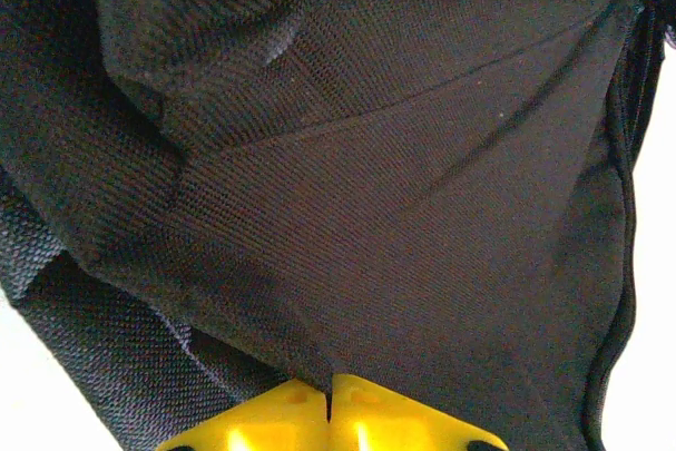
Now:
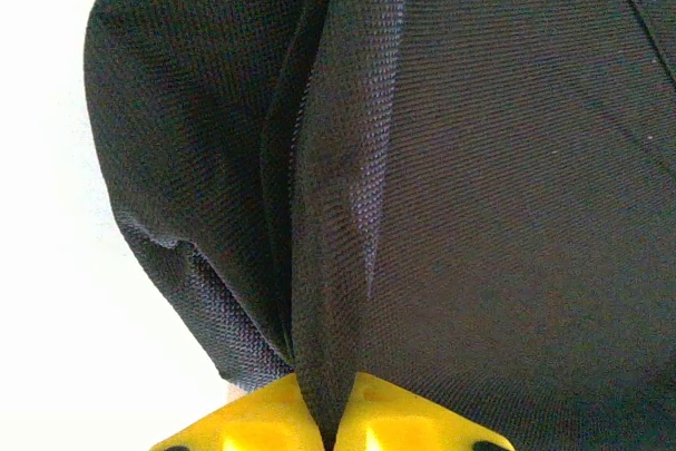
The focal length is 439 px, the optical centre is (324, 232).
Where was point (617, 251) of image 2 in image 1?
[409, 258]
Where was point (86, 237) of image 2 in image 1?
out of view
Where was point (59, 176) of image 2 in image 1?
out of view
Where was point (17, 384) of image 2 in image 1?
out of view
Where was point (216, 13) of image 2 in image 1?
out of view
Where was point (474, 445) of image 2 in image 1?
on the gripper
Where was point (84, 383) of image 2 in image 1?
out of view
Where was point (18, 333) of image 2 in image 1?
out of view
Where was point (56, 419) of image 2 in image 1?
out of view
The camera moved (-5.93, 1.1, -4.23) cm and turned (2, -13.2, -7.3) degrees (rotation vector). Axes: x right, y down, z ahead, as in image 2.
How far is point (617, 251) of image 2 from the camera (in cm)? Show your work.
Same point in image 1: (409, 258)
Lens distortion: small
Corrected for the turn = (409, 258) rotated by (-2, 13.2, 7.3) degrees = (516, 294)
Disparity in x = 516 - 617 = -101 px
Pixels from centre = 516 - 324 = 192 px
Depth = (focal length * move right - pixels from centre * move ahead) / disparity = (439 * (-5.93) - 192 * (-4.23)) / (-101) = (-2603.27 - (-812.16)) / (-101) = -1791.11 / (-101) = 17.7 cm
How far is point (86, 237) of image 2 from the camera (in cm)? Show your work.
Same point in image 1: out of view, so can't triangulate
Depth ~ 10.5 cm
